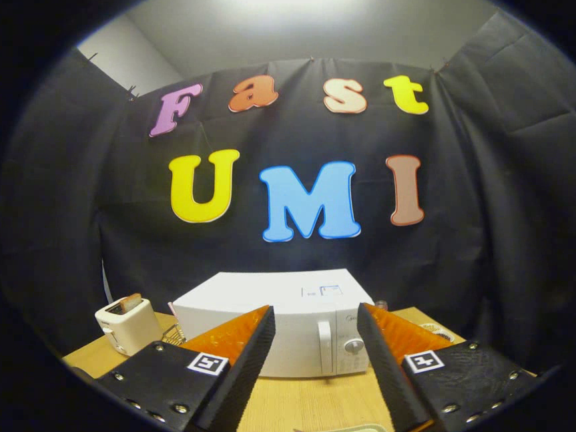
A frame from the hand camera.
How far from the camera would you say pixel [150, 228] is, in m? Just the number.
0.787
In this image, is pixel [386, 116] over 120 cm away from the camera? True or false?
false
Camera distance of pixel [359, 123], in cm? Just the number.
75.2
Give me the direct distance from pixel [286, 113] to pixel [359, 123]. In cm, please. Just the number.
29.1
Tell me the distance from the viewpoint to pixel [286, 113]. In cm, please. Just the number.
78.3
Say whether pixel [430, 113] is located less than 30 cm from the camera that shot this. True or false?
false
